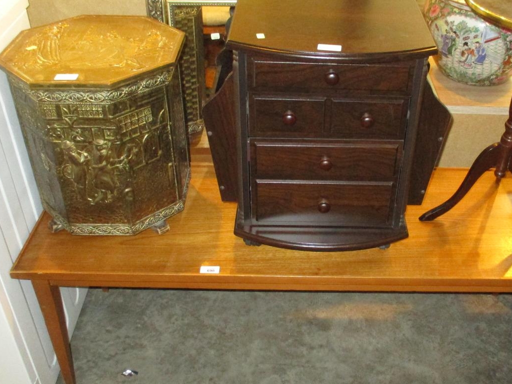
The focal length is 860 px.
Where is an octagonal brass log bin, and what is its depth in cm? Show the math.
Pixel: (103, 121)
Endpoints: (76, 17), (131, 233)
Span in pixels = √((131 − 76)² + (233 − 17)²) = 223 px
Real span ≈ 44.8 cm
Distance = focal length × real span ÷ span in pixels = 860 × 44.8 ÷ 223 = 172.8 cm
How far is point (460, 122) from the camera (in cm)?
217.3
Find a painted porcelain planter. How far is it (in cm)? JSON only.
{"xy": [469, 37], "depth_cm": 207.6}
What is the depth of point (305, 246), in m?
1.858
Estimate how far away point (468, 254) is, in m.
1.905
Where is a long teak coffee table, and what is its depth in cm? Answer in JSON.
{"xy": [405, 265], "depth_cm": 187.2}
